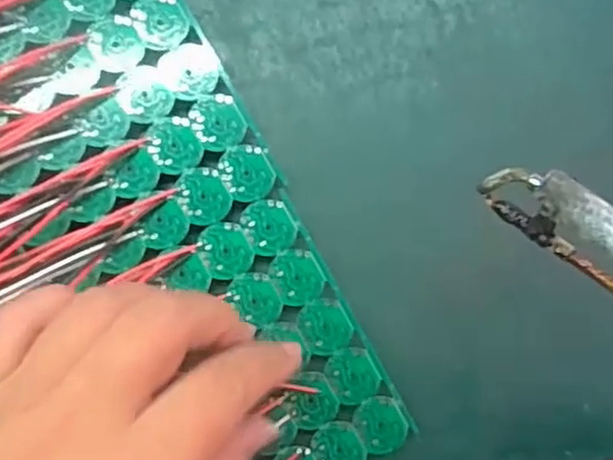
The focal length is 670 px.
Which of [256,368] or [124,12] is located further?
[124,12]

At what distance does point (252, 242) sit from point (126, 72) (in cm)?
8.0

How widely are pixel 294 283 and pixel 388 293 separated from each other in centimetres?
3.9

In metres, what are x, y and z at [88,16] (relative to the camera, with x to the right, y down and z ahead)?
(-0.081, -0.080, 0.267)

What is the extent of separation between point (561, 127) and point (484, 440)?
0.442ft

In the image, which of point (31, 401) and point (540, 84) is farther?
point (540, 84)

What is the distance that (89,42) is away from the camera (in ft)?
0.874

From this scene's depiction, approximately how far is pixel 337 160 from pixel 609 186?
4.68 inches

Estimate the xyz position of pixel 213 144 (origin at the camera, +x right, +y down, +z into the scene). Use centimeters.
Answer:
(-3.5, -3.3, 26.4)

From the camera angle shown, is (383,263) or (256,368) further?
(383,263)

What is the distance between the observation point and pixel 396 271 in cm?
27.0

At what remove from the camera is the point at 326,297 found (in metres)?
0.261

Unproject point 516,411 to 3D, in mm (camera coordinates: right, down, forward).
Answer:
(86, 75, 265)

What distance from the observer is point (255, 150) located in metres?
0.264

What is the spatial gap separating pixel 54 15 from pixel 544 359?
233 mm

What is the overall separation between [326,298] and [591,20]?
16.5cm

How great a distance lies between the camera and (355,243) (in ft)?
0.890

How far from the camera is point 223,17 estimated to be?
0.276 meters

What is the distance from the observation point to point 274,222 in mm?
263

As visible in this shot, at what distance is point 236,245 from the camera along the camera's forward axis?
0.262 m

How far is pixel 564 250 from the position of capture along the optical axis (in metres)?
0.200
